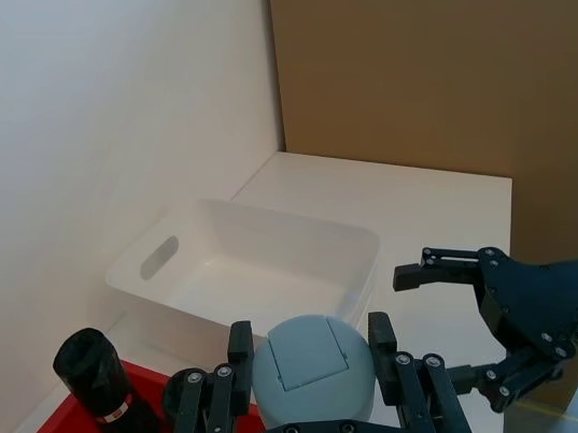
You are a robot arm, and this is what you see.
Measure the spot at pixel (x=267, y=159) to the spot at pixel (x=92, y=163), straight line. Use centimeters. 47.6
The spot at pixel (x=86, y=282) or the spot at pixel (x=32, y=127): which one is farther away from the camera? spot at pixel (x=86, y=282)
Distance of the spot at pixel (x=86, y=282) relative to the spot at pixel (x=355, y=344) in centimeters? 46.4
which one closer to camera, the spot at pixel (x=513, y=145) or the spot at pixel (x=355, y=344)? spot at pixel (x=355, y=344)
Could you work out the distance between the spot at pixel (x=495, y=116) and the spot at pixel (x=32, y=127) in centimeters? 70.5
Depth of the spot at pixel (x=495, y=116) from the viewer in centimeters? 73.5
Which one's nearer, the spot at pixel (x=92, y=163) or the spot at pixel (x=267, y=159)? spot at pixel (x=92, y=163)
